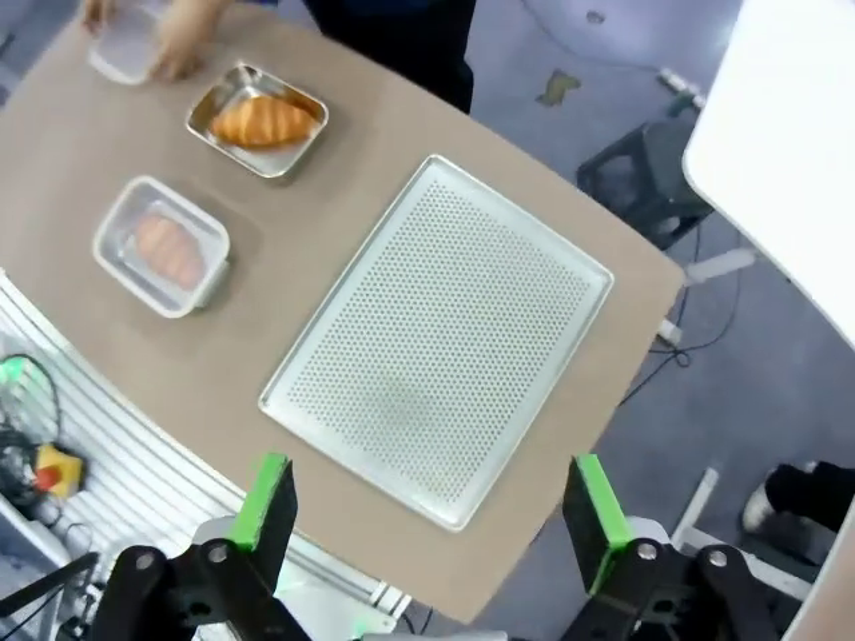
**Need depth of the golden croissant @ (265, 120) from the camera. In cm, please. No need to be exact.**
58 cm.

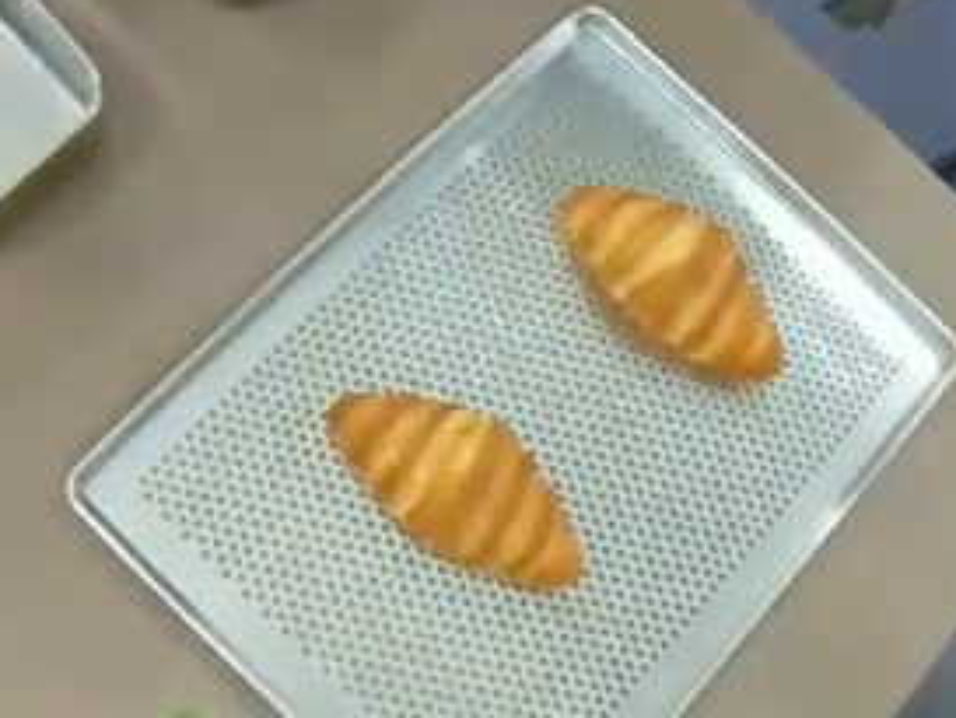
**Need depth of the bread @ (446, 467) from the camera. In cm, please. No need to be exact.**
60 cm.

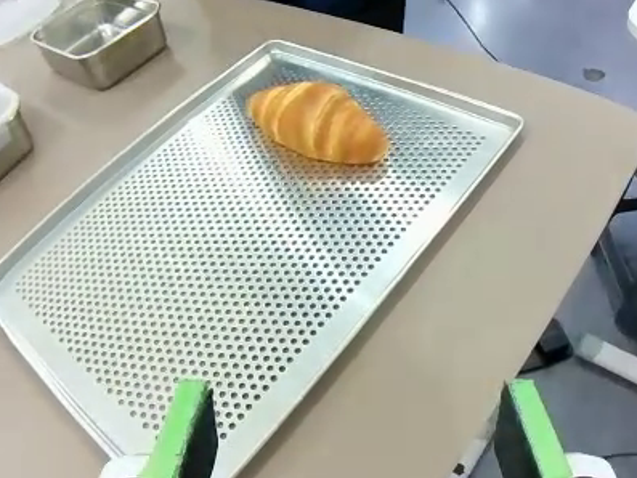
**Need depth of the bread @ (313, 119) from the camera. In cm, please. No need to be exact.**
47 cm.

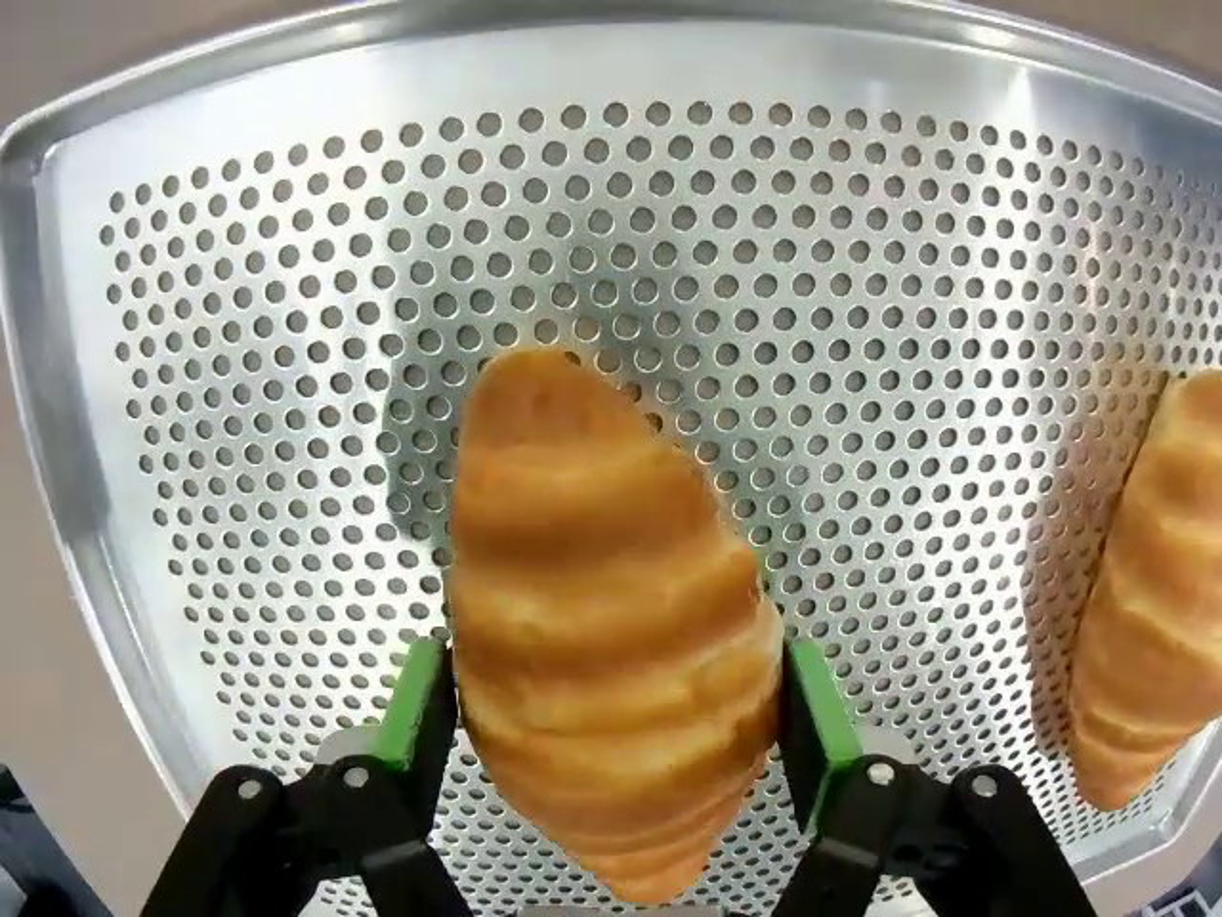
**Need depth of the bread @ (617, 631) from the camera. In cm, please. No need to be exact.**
11 cm.

